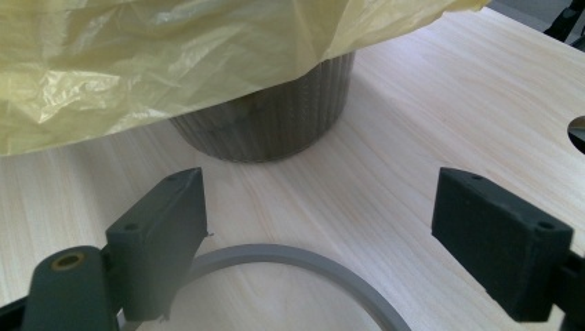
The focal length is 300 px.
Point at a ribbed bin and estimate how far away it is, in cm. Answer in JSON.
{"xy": [254, 128], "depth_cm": 21.6}
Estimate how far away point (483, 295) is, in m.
0.19
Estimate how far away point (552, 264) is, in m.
0.07
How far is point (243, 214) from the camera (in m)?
0.23
